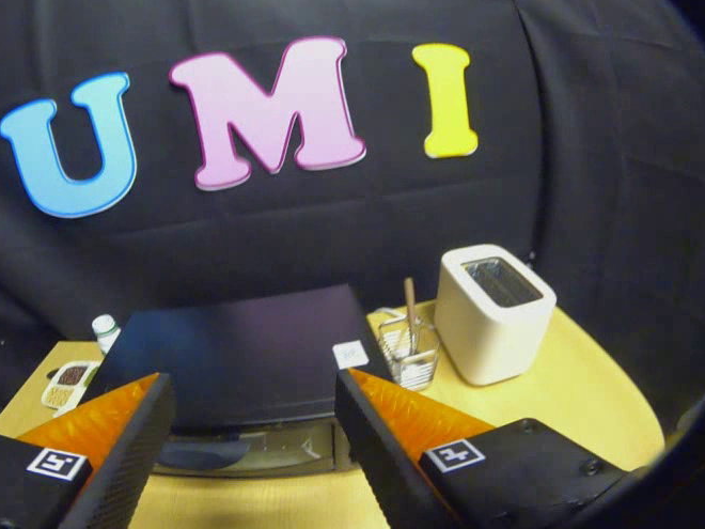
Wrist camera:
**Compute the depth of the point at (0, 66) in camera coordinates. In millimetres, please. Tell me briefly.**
321 mm, roughly.

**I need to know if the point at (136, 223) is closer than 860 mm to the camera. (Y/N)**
Y.

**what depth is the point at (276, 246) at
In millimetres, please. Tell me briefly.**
698 mm or so.

